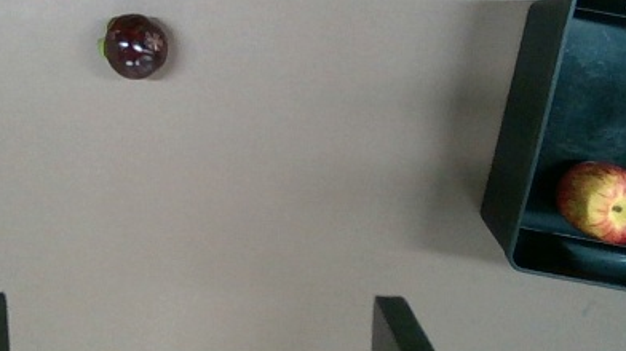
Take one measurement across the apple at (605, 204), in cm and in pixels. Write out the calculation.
True span ≈ 6.7 cm
Opposite edges: (592, 236), (622, 167)
Span in pixels = √((622 − 592)² + (236 − 167)²) = 75 px
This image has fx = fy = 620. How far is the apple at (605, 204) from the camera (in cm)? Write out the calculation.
Depth = focal length × true span / span in pixels = 620 × 6.7 / 75 = 55.4 cm
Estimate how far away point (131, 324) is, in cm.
65.3
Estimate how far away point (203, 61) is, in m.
0.611
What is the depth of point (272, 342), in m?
0.645
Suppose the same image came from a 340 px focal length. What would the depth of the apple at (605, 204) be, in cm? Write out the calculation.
Depth = focal length × true span / span in pixels = 340 × 6.7 / 75 = 30.4 cm
